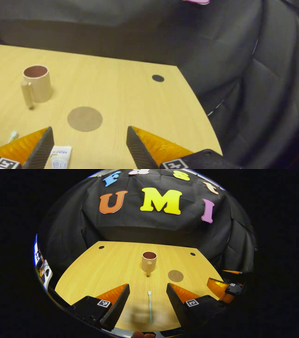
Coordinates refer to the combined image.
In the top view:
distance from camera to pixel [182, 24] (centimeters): 63
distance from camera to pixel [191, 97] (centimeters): 57
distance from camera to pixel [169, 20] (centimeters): 61
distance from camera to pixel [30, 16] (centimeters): 46
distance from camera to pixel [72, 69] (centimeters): 51
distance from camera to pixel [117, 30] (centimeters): 60
